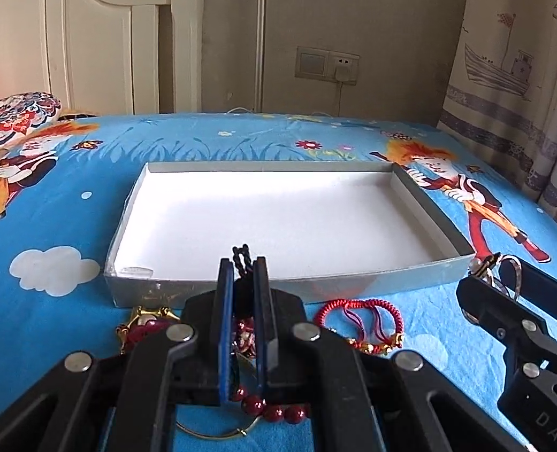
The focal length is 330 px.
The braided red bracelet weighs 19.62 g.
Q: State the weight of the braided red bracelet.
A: 19.62 g
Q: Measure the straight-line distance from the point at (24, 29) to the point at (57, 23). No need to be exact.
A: 6 inches
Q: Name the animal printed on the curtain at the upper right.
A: It isn't an animal; it's a sailing boat.
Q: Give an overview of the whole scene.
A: A black gripper reaches over a blue cartoon-print cloth with a shallow white box with grey sides on it. Beaded and braided jewellery lies in front of the box, and a second black gripper at the right holds a small shiny piece. Behind are a wall with a socket, a pale panel and a patterned curtain.
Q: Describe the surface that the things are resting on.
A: They are resting on a blue cloth printed with clouds, flowers and cartoon figures.
